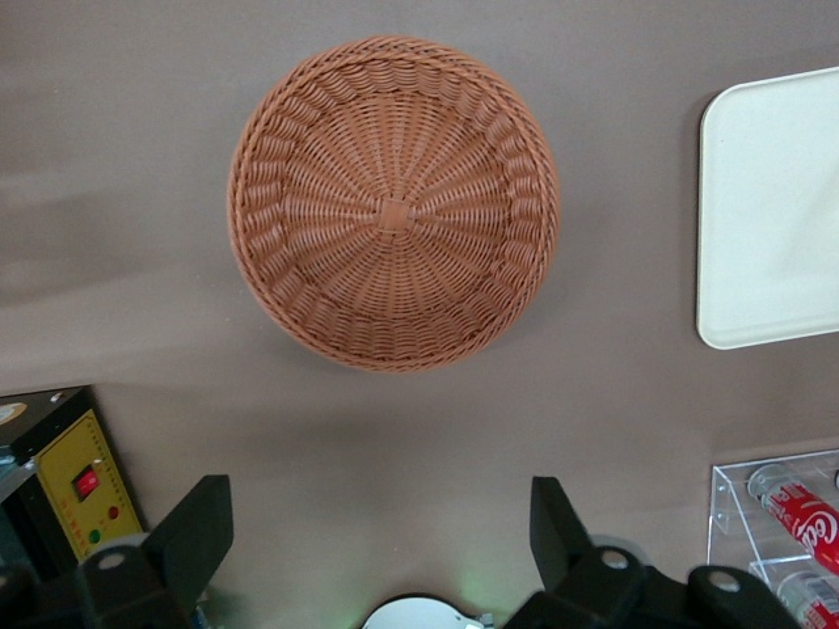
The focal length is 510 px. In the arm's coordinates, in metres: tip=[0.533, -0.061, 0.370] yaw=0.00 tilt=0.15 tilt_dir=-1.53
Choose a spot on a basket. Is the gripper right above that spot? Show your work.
Basket: at (392, 205)
Spot straight below the gripper: (405, 261)
Error right in the image ~ -0.011 m
Error up in the image ~ 0.055 m
Image right, in the arm's axes = (cos(yaw), sin(yaw)) = (cos(0.00), sin(0.00)) = (1.000, 0.000)
Image up, in the arm's axes = (-sin(yaw), cos(yaw)) = (0.000, 1.000)
Move = error right * image right + error up * image up = -0.011 * (1.000, 0.000) + 0.055 * (0.000, 1.000) = (-0.011, 0.055) m
New position = tip + move = (0.533, -0.061) + (-0.011, 0.055) = (0.522, -0.006) m
Distance to move = sqrt((-0.011)**2 + 0.055**2) = 0.056 m
Lined up (within 0.02 m)? 0.056 >= 0.02, so no
